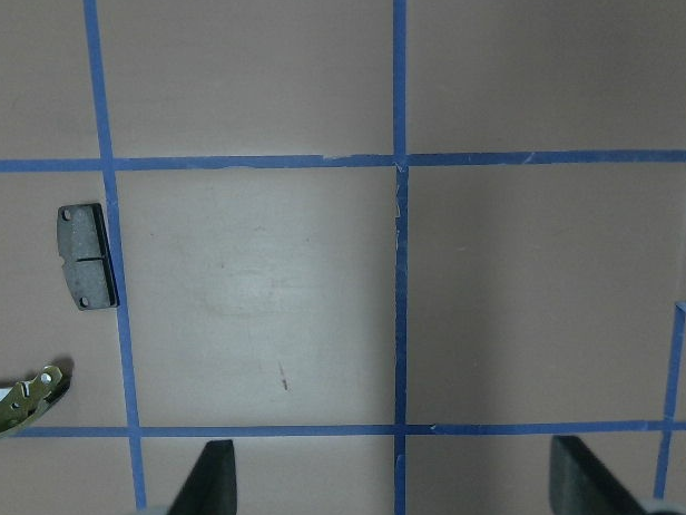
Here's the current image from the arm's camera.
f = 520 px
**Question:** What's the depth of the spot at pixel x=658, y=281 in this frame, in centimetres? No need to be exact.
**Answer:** About 44cm.

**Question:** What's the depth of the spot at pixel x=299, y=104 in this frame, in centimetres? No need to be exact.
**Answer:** About 41cm.

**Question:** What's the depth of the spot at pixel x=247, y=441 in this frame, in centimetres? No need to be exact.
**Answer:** About 47cm.

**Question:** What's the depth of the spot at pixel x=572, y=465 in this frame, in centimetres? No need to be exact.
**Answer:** About 13cm.

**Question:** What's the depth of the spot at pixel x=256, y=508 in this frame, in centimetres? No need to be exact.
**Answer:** About 48cm.

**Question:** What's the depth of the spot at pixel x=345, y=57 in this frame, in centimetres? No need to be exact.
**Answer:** About 40cm.

